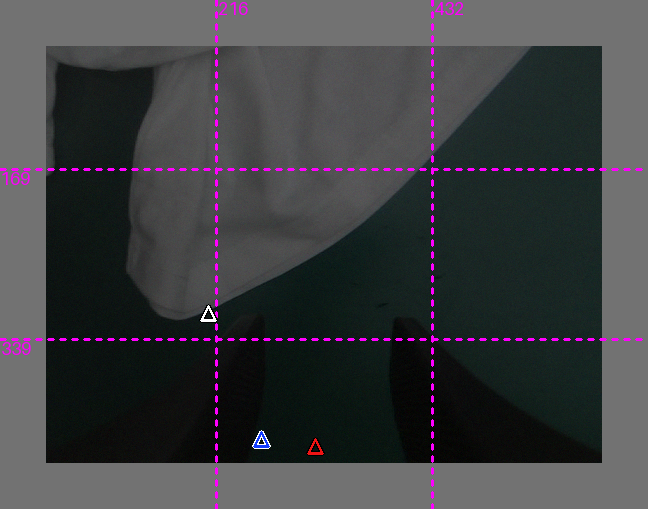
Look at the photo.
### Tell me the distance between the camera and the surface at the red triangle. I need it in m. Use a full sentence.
The surface at the red triangle appears at a camera distance of 0.241 m.

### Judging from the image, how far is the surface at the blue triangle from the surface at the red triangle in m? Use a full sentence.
Between the surface at the blue triangle and the surface at the red triangle, the distance is 0.030 m.

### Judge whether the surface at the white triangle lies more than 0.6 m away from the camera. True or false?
false

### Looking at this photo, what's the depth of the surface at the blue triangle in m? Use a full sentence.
In this image, the depth of the surface at the blue triangle is roughly 0.240 m.

